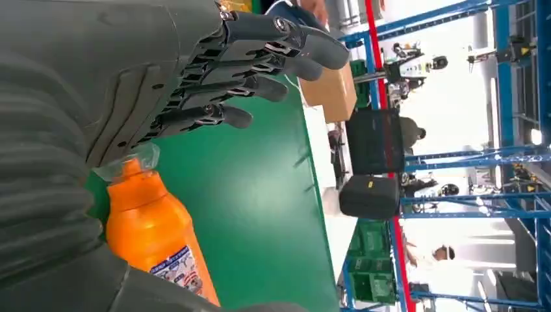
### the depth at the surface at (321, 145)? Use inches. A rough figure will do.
34 in

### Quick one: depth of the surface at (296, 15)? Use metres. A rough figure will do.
0.68 m

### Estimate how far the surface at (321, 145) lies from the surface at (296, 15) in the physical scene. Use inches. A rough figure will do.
15 in

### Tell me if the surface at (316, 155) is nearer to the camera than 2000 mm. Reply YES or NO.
YES

